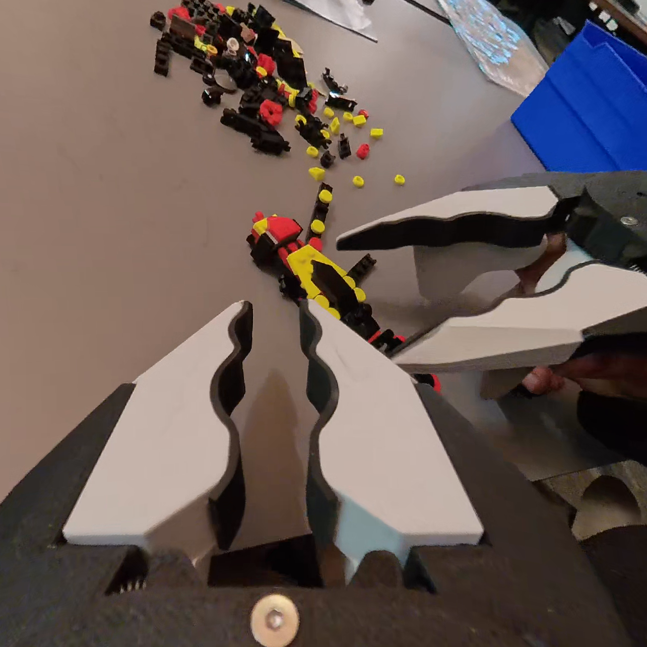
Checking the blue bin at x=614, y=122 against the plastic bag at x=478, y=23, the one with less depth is the blue bin.
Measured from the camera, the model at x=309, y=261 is 20cm away.
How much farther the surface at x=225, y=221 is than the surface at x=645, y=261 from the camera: 4cm.
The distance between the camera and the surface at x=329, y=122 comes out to 32cm.
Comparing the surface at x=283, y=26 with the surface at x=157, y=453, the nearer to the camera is the surface at x=157, y=453.
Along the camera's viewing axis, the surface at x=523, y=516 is 7cm out.
